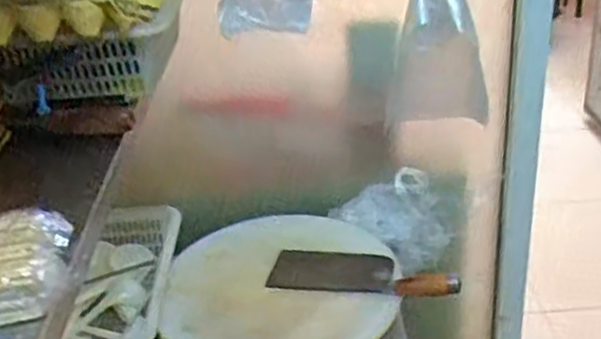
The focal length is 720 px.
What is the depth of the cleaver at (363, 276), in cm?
110.0
